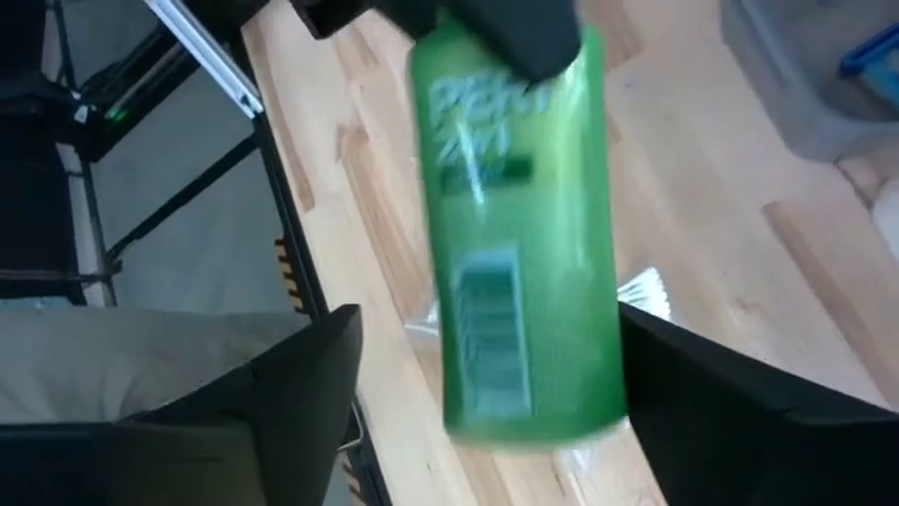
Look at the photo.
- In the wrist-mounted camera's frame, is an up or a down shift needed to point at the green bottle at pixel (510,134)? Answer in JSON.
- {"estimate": "up"}
